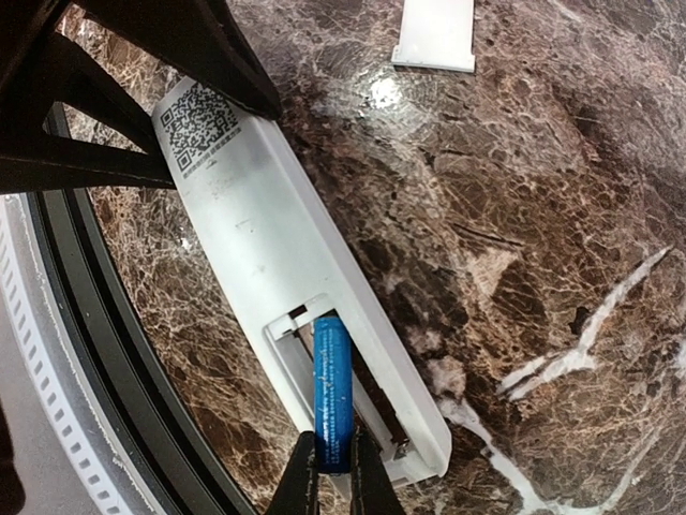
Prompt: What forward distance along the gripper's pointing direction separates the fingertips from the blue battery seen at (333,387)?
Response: It's 0.2 in.

